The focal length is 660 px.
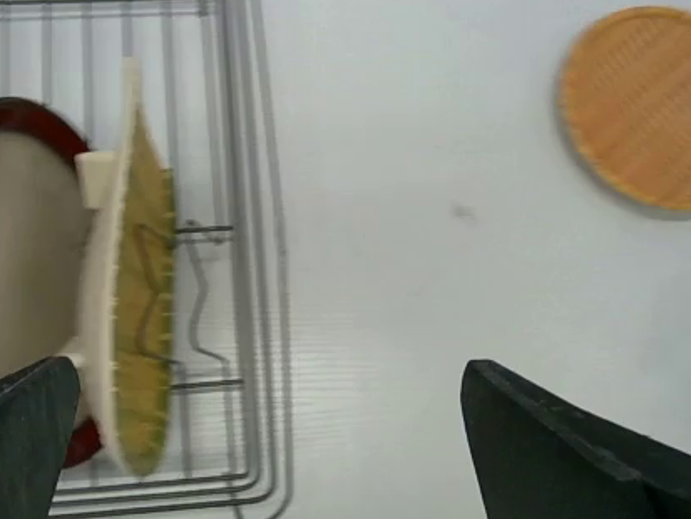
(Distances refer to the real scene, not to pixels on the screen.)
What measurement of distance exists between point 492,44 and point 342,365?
29.5 cm

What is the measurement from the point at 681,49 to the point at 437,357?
1.076ft

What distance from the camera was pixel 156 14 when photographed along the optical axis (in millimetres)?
523

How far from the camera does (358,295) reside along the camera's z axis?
484mm

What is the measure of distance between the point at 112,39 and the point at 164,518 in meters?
0.364

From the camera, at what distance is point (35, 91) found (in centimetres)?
48.9

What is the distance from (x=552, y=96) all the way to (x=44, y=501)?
20.32 inches

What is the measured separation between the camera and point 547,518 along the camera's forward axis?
10.2cm

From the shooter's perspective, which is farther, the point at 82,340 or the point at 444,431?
the point at 444,431

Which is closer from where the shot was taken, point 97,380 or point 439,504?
point 97,380

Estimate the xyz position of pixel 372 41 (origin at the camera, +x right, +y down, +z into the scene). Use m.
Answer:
(0.021, -0.177, 0.544)

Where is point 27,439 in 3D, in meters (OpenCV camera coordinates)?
(-0.060, 0.034, 0.118)

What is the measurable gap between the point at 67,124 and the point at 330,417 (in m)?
0.258

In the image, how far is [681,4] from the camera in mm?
595

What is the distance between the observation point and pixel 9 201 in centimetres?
33.4

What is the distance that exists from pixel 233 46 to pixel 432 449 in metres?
0.346

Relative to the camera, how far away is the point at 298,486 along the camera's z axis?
441 mm

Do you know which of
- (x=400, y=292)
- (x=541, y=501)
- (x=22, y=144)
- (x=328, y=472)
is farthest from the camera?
(x=400, y=292)

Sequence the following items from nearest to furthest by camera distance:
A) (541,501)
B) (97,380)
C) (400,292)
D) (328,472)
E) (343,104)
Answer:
(541,501), (97,380), (328,472), (400,292), (343,104)

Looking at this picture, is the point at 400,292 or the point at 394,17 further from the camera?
the point at 394,17

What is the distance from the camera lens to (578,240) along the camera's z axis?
51.9 cm

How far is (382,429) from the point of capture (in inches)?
18.09

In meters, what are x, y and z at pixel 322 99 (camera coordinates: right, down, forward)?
(-0.019, -0.125, 0.524)
